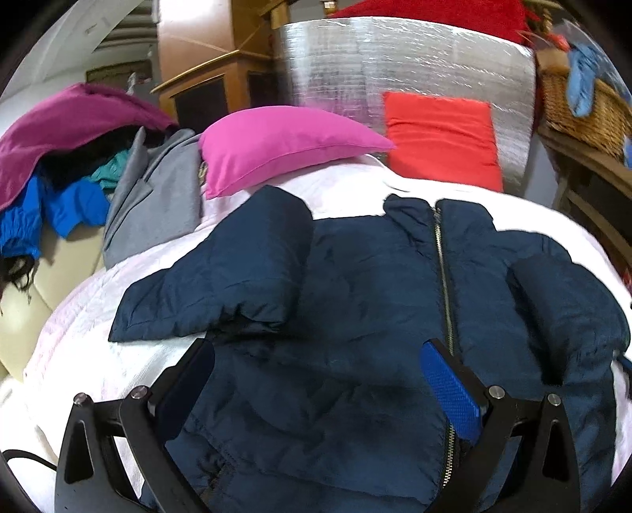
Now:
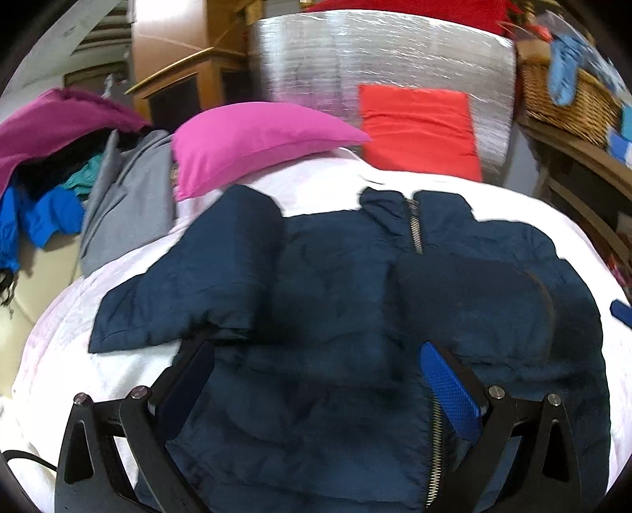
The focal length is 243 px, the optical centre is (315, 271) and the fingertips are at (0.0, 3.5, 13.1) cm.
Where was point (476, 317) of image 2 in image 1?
[495, 322]
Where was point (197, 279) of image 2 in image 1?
[228, 274]
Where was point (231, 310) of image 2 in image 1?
[264, 304]
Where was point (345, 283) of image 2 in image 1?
[369, 285]
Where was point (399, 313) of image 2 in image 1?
[420, 316]
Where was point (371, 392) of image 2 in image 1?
[391, 390]
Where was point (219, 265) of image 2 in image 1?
[252, 261]
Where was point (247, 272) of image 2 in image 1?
[281, 269]
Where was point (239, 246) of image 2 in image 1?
[272, 244]
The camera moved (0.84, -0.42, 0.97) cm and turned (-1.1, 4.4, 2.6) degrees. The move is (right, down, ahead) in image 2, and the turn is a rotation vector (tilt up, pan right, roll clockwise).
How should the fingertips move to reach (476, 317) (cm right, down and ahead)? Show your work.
In image 1: (495, 322)
Lens distortion: too large to triangulate
Depth by eye ≈ 15.7 cm
Right of the camera ≈ 12.6 cm
Down from the camera ≈ 3.6 cm
From the fingertips = (right, down, depth) - fingertips = (12.6, 3.6, 15.7) - (0.0, 3.5, 13.1) = (12.6, 0.1, 2.6) cm
Is that point where the fingertips would close? no
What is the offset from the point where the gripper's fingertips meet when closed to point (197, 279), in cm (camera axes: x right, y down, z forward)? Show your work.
In image 1: (228, 274)
Lens distortion: too large to triangulate
Depth by eye ≈ 17.2 cm
Right of the camera ≈ -9.1 cm
Down from the camera ≈ 0.7 cm
From the fingertips = (right, down, depth) - fingertips = (-9.1, 0.7, 17.2) - (0.0, 3.5, 13.1) = (-9.1, -2.8, 4.1) cm
Is that point where the fingertips would close? no
